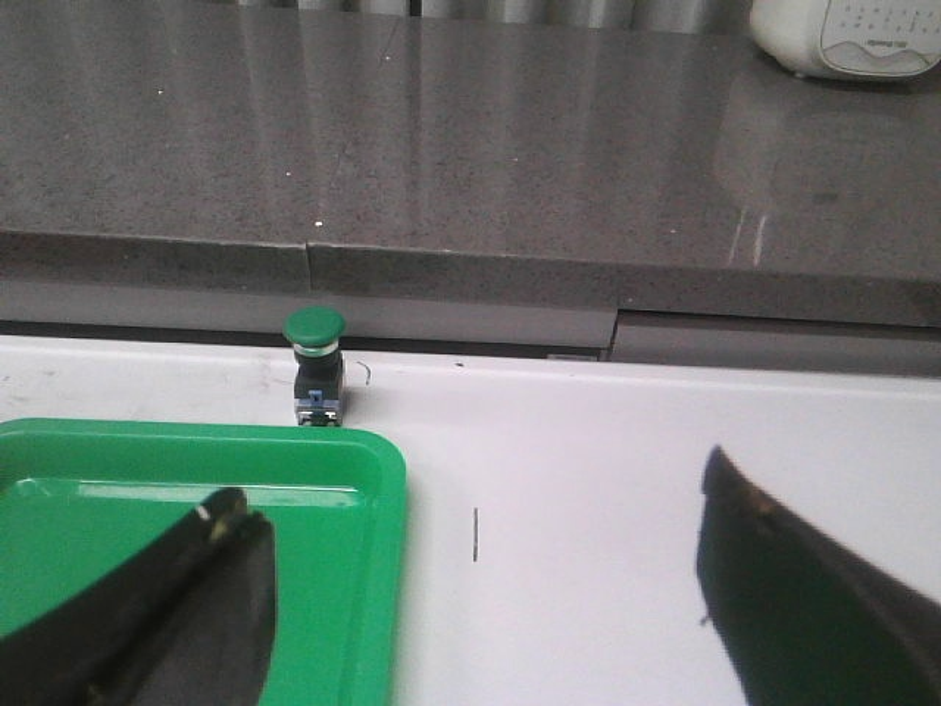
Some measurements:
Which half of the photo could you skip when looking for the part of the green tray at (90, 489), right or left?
Right
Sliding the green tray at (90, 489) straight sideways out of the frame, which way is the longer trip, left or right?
Right
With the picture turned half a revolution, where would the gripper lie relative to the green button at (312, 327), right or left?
Left
